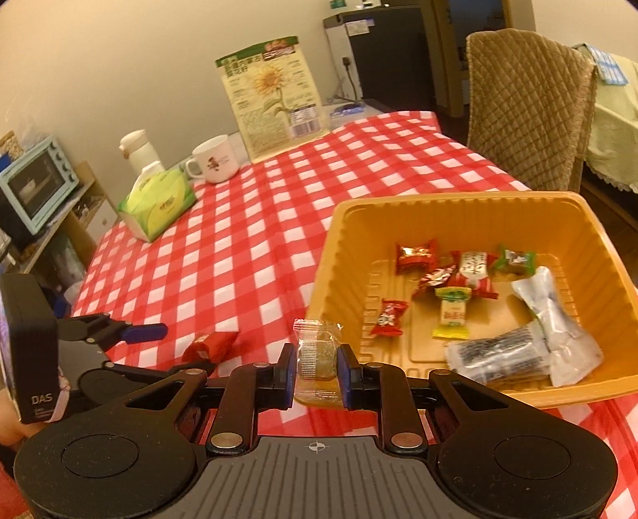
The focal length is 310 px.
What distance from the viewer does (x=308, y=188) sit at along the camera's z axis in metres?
0.493

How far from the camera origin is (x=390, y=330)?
251 millimetres

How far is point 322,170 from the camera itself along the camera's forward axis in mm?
535

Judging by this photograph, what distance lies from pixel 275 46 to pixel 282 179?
33.7 cm

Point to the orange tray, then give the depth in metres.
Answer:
(338, 256), 0.269 metres

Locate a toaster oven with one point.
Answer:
(33, 183)

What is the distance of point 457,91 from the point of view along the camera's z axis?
2.382 metres

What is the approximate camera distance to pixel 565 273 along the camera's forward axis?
0.245 metres

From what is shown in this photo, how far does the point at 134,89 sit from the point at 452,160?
49.72 inches

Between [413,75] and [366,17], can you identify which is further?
[413,75]

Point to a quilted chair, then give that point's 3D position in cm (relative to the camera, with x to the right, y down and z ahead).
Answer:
[527,104], at (57.0, -43.7, 62.2)

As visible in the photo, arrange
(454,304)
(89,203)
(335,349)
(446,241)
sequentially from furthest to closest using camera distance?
(89,203)
(446,241)
(454,304)
(335,349)

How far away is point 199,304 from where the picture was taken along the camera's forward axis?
0.360 metres

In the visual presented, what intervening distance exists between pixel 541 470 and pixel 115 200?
1.656m

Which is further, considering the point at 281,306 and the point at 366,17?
the point at 366,17

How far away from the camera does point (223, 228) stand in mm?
477

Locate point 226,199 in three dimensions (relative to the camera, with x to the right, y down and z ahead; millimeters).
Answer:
(-173, -113, 552)

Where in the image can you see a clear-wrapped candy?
[318,355]

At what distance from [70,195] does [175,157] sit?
53.8 centimetres

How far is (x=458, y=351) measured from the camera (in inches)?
8.43

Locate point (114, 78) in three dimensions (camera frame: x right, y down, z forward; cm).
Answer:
(-85.8, -78.6, 91.8)
